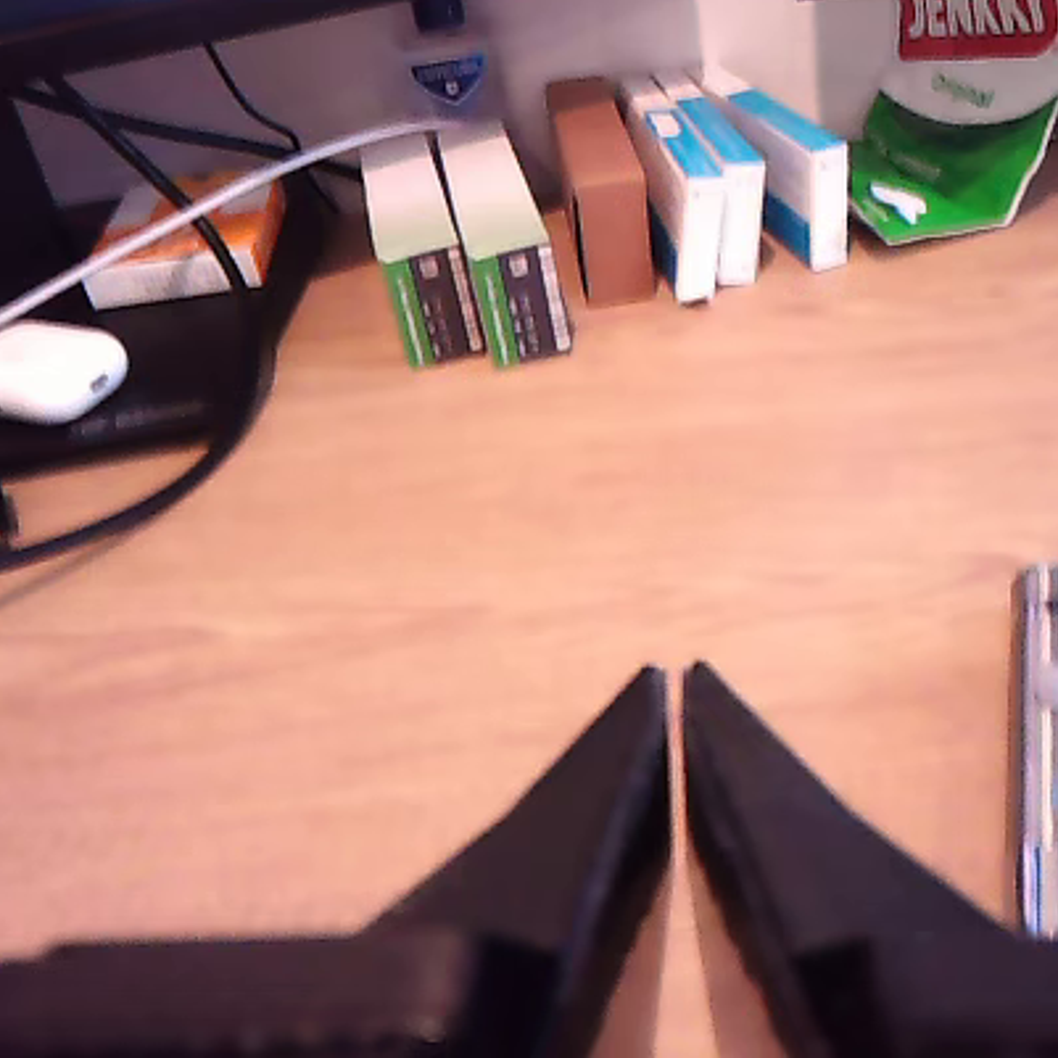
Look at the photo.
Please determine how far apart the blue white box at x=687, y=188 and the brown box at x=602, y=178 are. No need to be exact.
0.03 m.
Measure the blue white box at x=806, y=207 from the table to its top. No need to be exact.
0.05 m.
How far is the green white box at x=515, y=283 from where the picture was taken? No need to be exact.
0.44 m.
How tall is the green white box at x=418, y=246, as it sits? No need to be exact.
0.05 m.
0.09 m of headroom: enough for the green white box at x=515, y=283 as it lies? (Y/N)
Y.
